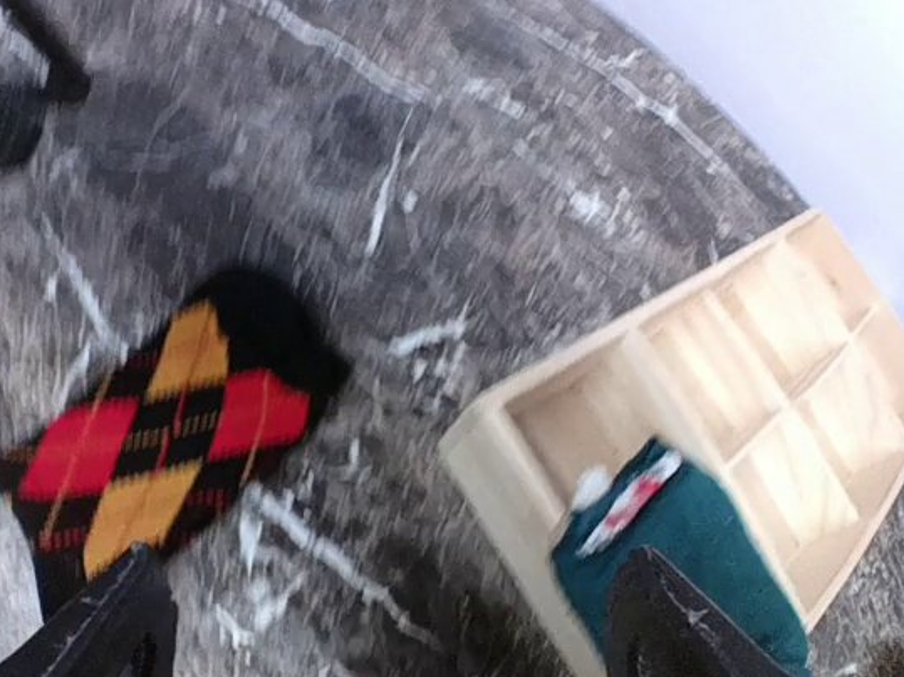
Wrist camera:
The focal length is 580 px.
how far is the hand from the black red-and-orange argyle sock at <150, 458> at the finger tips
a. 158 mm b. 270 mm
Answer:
a
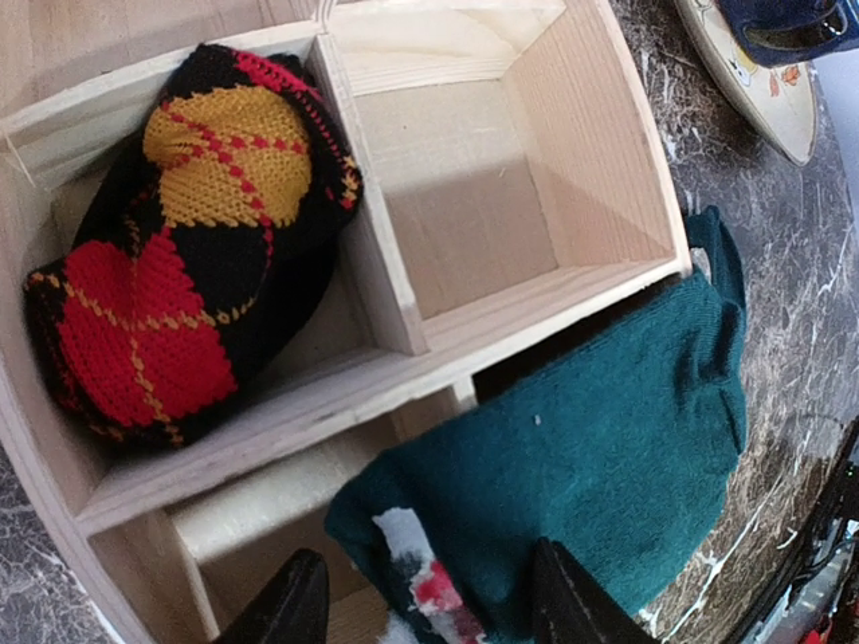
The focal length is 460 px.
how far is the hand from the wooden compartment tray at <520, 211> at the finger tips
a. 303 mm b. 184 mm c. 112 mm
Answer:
c
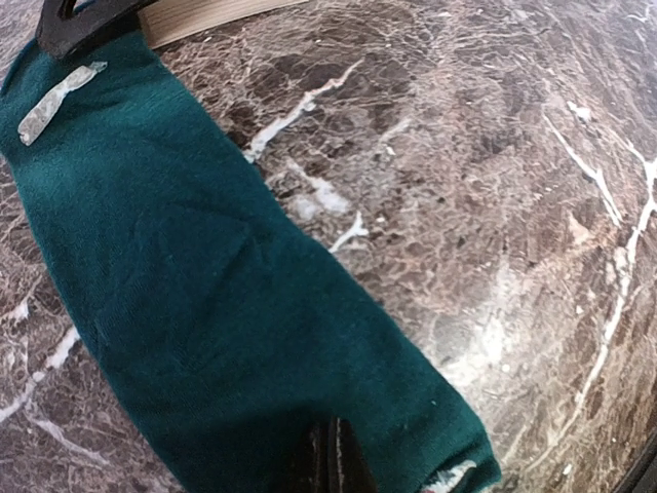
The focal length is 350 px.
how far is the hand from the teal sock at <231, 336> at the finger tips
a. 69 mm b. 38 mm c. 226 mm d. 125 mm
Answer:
b
